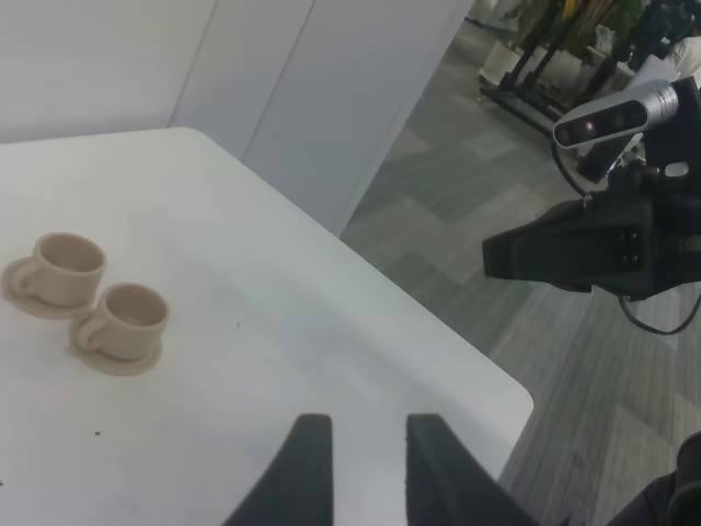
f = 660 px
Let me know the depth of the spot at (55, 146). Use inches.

It's roughly 25.8 inches from the lens.

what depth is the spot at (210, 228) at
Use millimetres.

Close to 669 millimetres.

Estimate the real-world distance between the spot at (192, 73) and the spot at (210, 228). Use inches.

They're about 10.1 inches apart.

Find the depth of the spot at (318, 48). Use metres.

Maybe 1.054 metres.

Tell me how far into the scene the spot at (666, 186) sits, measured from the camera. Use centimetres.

Maybe 36.1 centimetres.

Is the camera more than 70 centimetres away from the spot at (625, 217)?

no

